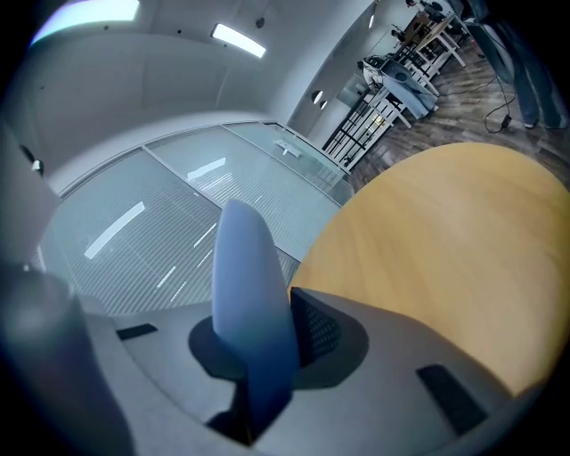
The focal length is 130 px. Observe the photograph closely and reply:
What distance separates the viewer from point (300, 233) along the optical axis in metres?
1.082

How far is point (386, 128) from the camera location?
2252 millimetres

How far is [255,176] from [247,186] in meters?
0.188

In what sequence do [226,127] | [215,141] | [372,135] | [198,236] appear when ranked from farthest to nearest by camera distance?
[372,135], [226,127], [215,141], [198,236]

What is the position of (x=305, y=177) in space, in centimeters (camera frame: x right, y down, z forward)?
(27.3, -59.8, 169.3)

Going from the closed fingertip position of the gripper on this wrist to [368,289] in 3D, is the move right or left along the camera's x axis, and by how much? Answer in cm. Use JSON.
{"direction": "right", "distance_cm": 21.7}

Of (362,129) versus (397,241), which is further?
(362,129)

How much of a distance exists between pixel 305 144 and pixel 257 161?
83.05 inches

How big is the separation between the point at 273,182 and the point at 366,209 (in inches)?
39.24

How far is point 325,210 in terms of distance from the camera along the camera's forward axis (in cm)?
148.3

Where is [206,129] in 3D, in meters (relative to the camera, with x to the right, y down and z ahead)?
(-0.967, -1.168, 1.337)

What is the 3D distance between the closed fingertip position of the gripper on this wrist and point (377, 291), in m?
0.290

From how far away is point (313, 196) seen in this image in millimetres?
1521

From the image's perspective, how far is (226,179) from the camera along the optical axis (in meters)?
1.030

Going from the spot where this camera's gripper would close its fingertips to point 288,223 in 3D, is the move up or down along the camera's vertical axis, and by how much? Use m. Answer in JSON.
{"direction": "up", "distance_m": 0.057}

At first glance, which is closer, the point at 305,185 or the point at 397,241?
the point at 397,241

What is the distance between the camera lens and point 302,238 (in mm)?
1066

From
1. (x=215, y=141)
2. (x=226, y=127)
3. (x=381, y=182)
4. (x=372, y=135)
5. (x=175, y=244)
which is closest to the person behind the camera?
(x=381, y=182)

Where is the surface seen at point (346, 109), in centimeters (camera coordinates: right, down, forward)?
(322.9, -588.8, 531.4)

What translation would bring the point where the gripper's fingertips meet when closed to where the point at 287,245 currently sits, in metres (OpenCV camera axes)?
(0.029, 0.102, 0.842)

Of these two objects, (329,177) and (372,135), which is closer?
(329,177)

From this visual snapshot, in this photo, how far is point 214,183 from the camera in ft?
3.105

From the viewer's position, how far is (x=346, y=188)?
7.451 feet

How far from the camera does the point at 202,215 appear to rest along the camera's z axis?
76.8 cm

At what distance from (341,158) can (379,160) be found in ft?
4.587

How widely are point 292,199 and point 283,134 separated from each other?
207.6 cm

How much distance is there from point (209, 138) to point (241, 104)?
8.264 feet
